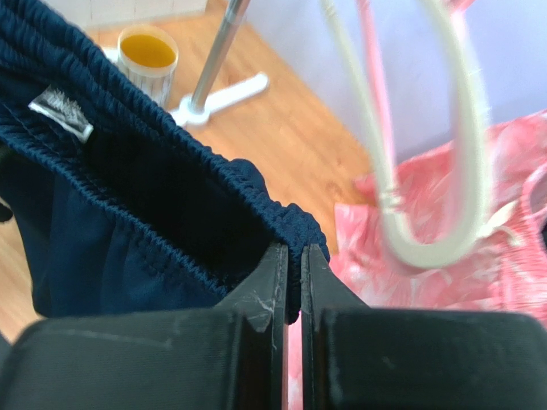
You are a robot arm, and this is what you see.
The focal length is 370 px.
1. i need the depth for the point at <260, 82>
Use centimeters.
Around 75.6 cm
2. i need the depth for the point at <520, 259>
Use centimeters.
Around 33.1 cm
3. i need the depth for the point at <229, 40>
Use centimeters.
Around 52.3 cm
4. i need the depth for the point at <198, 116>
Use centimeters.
Around 67.0 cm
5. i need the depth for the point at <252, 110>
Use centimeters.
Around 73.4 cm
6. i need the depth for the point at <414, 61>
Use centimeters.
Around 65.7 cm
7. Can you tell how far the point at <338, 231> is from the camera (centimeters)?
Around 70.4 cm
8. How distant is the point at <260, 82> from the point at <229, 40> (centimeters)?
Around 23.7 cm
